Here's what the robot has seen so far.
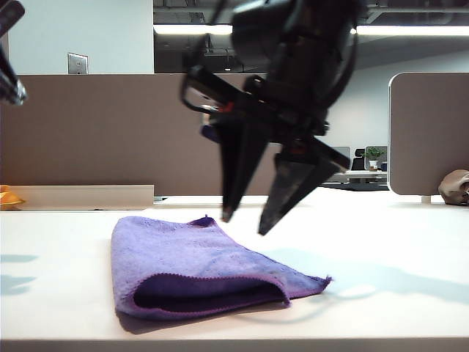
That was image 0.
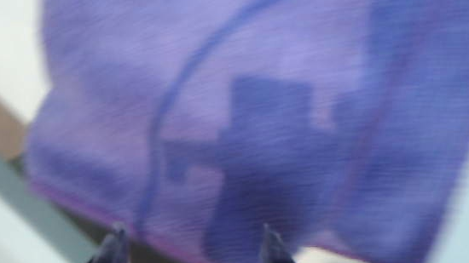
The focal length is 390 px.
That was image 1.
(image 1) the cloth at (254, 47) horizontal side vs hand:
right
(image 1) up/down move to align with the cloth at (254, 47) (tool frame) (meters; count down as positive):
-0.022
